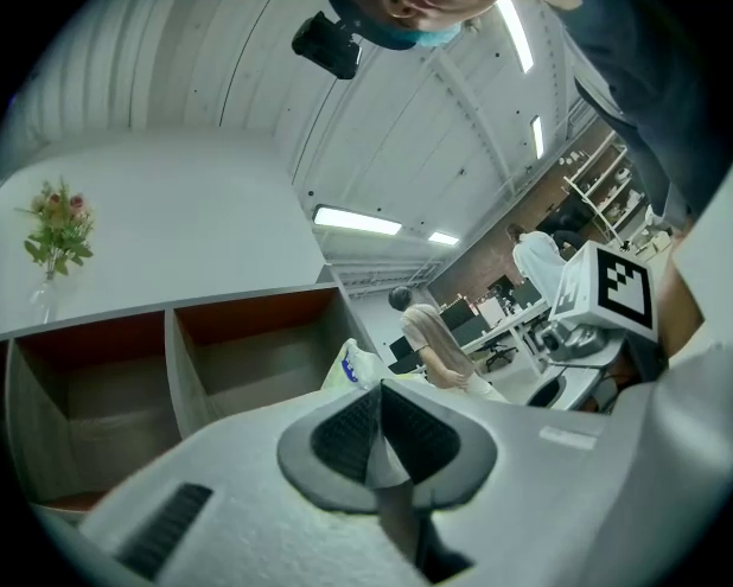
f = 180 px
Which one is closer to the lens, the spot at pixel column 375, row 317 or the spot at pixel column 443, row 289, in this image?
Answer:
The spot at pixel column 375, row 317 is closest.
Which one is closer to the lens, the spot at pixel column 414, row 205 or the spot at pixel column 409, row 270, in this image?
Answer:
The spot at pixel column 414, row 205 is closest.
Which one is closer to the lens, the spot at pixel column 510, row 173 or the spot at pixel column 460, row 241, in this image?
Answer:
The spot at pixel column 510, row 173 is closest.
What's the spatial distance between the spot at pixel column 443, row 289 and the spot at pixel column 409, row 270?
Answer:
That's roughly 1.15 metres.
Find the distance between the spot at pixel column 378, row 337 and the camera.
Answer:
The depth is 3.53 metres.
What's the straight distance from the spot at pixel column 510, row 173 over to the spot at pixel column 378, row 337?
Answer:
Best guess: 4.33 metres.
